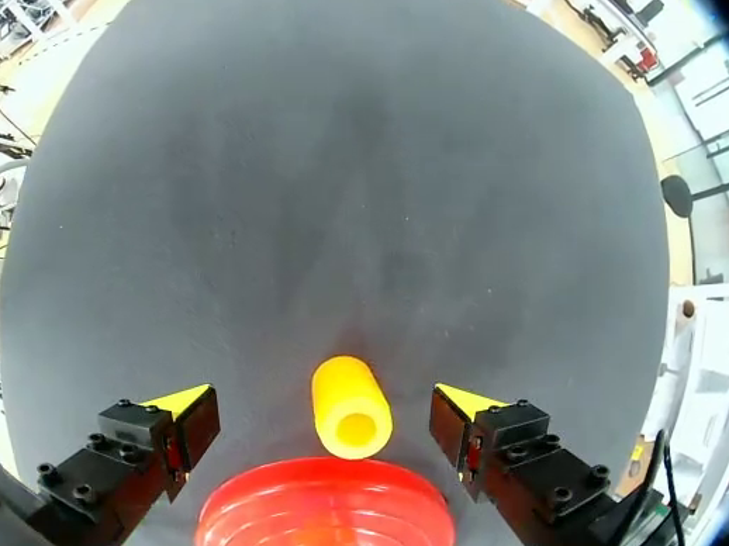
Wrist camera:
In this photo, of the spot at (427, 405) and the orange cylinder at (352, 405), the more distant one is the spot at (427, 405).
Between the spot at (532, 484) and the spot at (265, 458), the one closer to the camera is the spot at (532, 484).
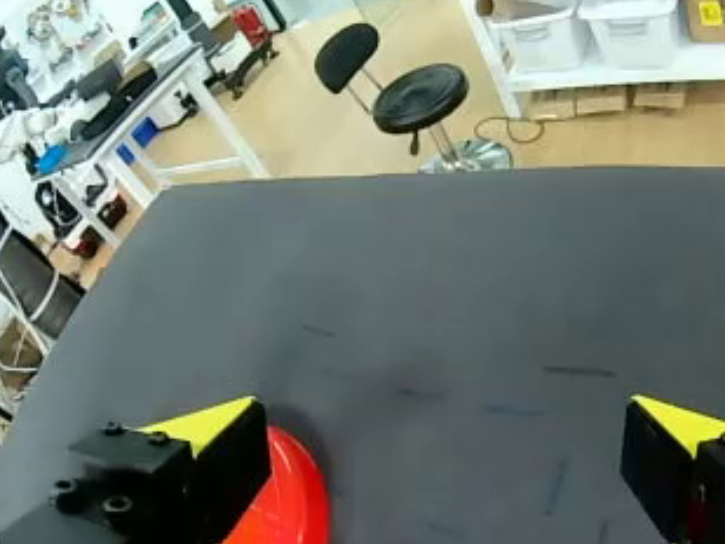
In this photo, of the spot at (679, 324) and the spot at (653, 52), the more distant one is the spot at (653, 52).
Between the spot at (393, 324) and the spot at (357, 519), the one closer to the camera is the spot at (357, 519).
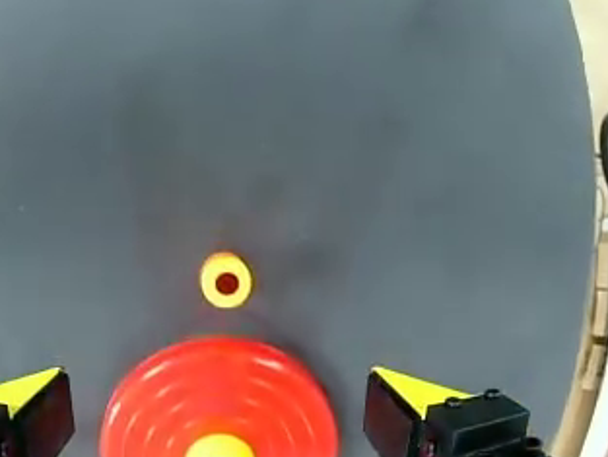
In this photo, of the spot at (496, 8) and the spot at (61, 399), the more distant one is the spot at (496, 8).
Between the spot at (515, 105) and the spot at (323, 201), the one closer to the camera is the spot at (323, 201).
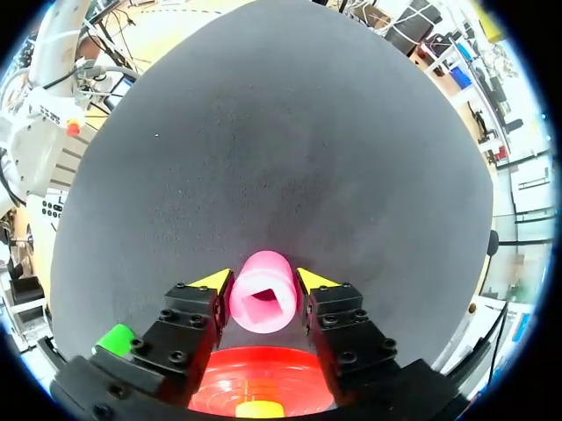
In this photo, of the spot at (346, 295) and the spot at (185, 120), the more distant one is the spot at (185, 120).
